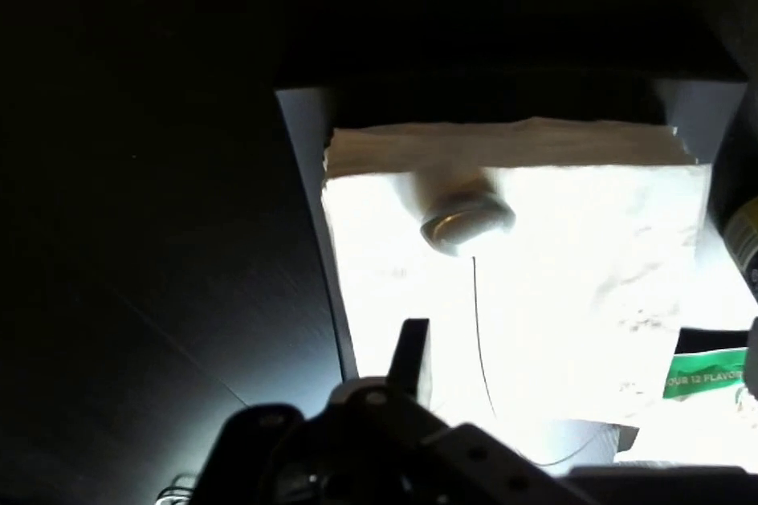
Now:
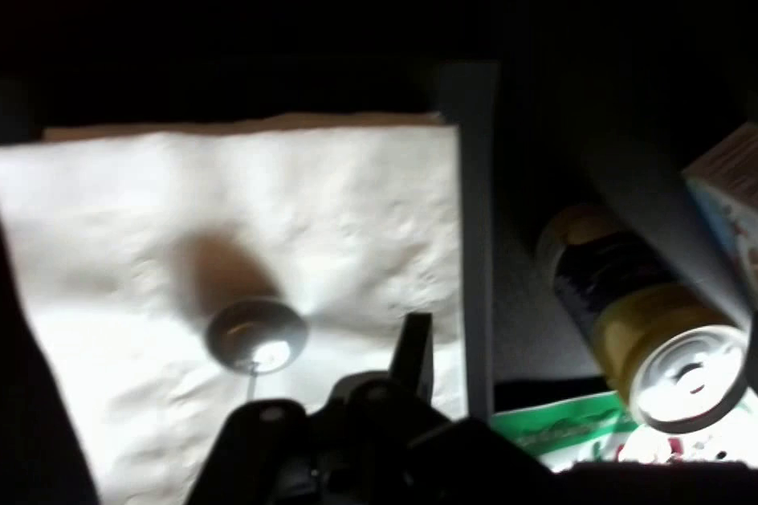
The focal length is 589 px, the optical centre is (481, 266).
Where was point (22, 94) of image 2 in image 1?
[320, 101]
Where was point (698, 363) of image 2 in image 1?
out of view
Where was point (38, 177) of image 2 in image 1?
[362, 202]
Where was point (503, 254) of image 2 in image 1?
hidden
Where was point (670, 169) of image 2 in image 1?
out of view
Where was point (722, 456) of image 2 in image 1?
out of view
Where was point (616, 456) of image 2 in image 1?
[753, 401]
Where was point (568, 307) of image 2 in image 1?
out of view
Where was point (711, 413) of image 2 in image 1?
out of view
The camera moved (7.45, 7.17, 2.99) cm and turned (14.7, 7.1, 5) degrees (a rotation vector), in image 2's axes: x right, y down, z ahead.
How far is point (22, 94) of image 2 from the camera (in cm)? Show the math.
In image 1: (320, 101)
Lens distortion: small
Corrected for the turn = (320, 101) rotated by (-14.7, -7.1, -5) degrees = (238, 270)
Disparity in x = 238 - 22 = 216 px
Pixels from centre = 238 - 481 = -243 px
Depth = (focal length * move right - pixels from centre * move ahead) / disparity = (589 * 7.45 - (-243) * 2.99) / 216 = (4388.05 - (-726.57)) / 216 = 5114.62 / 216 = 23.7 cm
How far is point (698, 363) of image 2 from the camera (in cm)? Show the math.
In image 1: out of view, so can't triangulate
Estimated depth ≈ 23.3 cm
